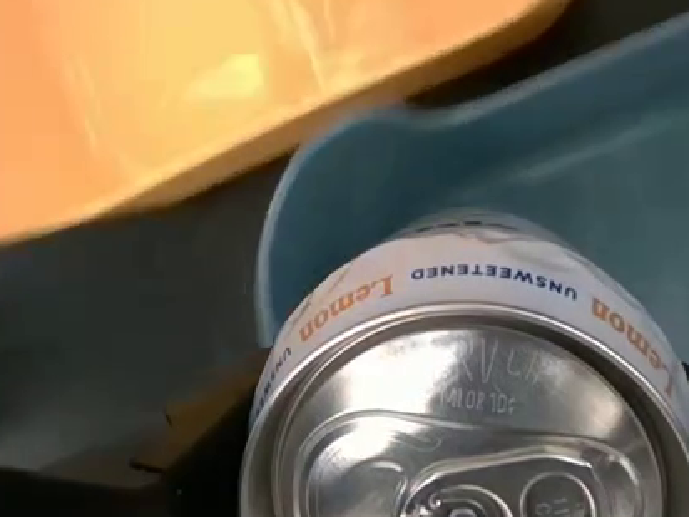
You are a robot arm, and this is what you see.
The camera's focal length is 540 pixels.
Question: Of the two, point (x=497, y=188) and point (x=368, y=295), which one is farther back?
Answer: point (x=497, y=188)

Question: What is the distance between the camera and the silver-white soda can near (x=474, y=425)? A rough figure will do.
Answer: 6 centimeters

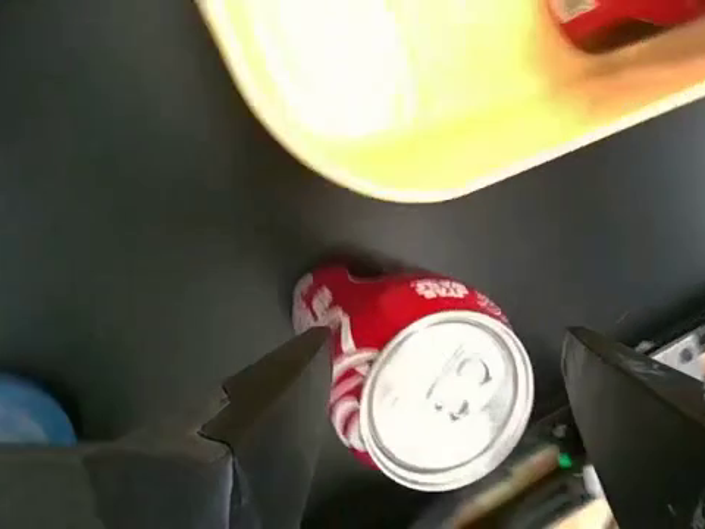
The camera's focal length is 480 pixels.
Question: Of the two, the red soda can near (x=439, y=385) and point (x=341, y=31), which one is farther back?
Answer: point (x=341, y=31)

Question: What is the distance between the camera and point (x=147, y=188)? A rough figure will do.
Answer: 22 centimeters

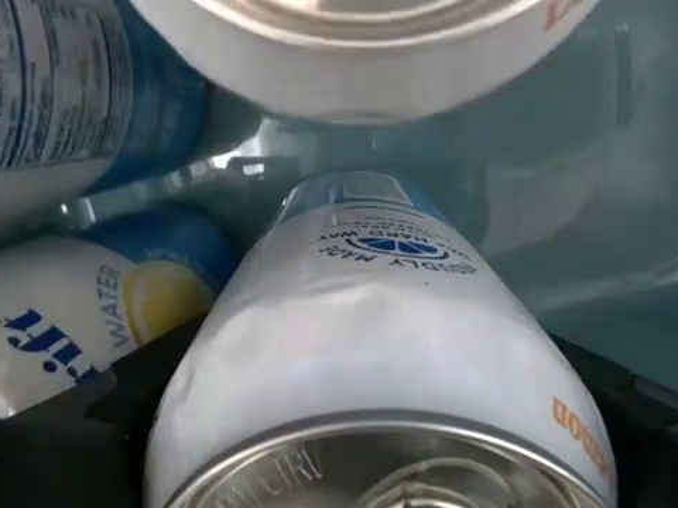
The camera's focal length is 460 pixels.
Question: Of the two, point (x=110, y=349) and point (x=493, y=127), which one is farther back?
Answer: point (x=493, y=127)

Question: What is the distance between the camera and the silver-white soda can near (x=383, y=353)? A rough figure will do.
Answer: 5 centimeters

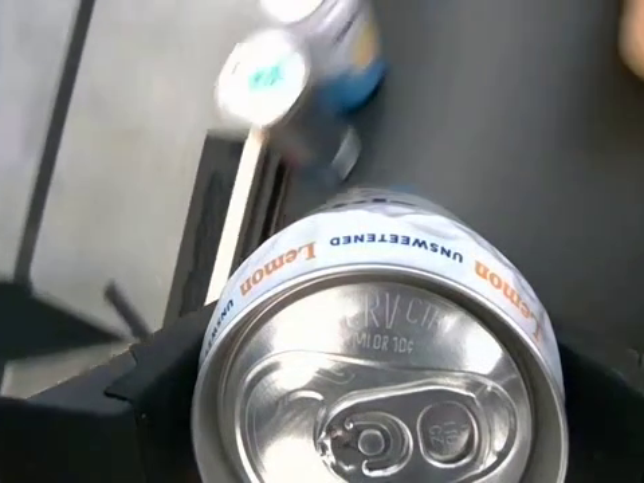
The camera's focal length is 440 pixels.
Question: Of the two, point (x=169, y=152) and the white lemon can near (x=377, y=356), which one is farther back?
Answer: point (x=169, y=152)

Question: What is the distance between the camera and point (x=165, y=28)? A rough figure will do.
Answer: 151 centimeters

